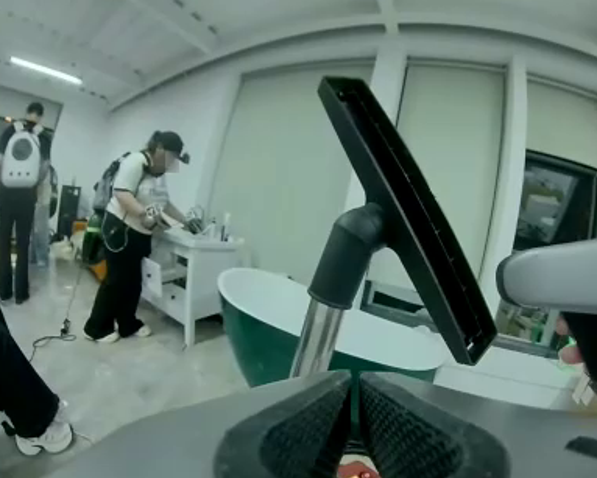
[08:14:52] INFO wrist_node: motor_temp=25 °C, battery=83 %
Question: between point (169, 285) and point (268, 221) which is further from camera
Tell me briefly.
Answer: The farther one is point (268, 221).

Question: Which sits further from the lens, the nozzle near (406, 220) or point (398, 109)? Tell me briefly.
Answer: Point (398, 109) is the more distant one.

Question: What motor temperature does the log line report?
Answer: The log line reports a motor temperature of 25 °C.

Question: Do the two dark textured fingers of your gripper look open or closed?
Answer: They look closed or very nearly closed, with only a narrow gap between them.

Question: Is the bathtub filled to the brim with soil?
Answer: No, there is no soil filling the bathtub.

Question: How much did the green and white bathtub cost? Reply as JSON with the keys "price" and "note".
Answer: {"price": null, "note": "The photo doesn't show what the bathtub cost, so I can't tell."}

